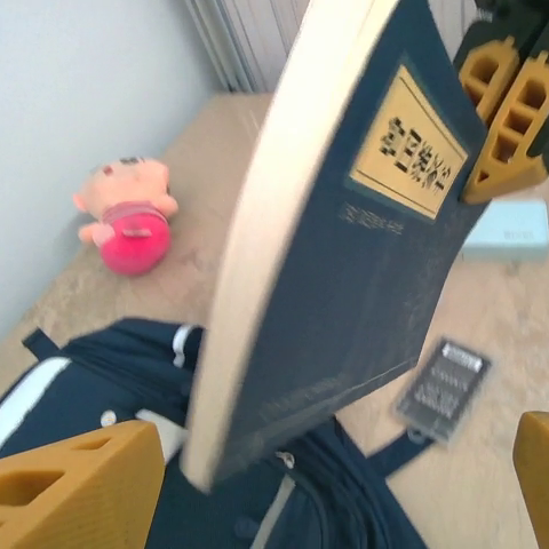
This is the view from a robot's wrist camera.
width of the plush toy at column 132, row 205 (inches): 4.7
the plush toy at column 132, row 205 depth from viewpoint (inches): 22.1
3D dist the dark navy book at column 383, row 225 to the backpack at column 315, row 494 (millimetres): 237
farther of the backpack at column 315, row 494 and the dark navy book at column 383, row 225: backpack
